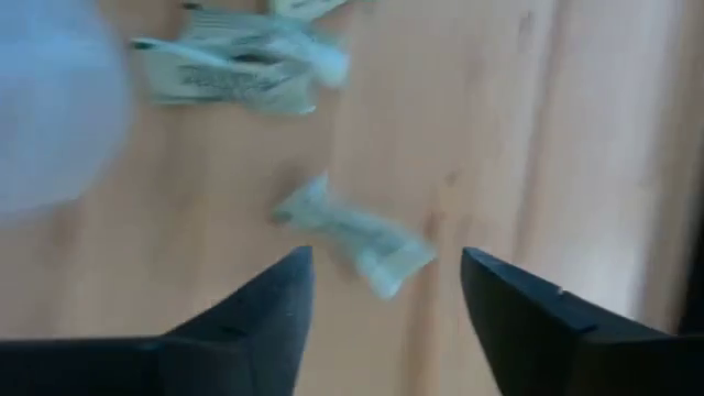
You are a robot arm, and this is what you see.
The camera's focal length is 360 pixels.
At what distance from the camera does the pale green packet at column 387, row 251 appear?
Relative to the camera, the pale green packet at column 387, row 251 sits at a depth of 5.9 inches.

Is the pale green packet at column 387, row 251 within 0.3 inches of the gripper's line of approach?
Nope

